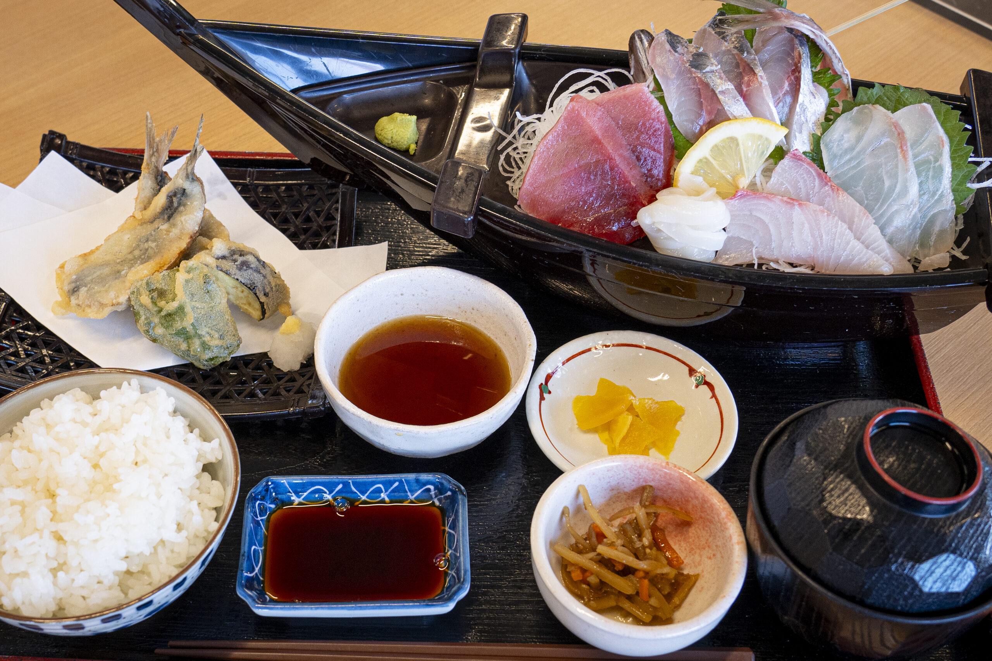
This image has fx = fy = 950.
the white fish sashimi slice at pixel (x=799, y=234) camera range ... 16.8in
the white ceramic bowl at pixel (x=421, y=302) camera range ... 17.8in
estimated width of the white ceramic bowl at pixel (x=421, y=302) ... 4.0in
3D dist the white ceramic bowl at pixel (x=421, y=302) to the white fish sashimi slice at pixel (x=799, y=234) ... 7.0in
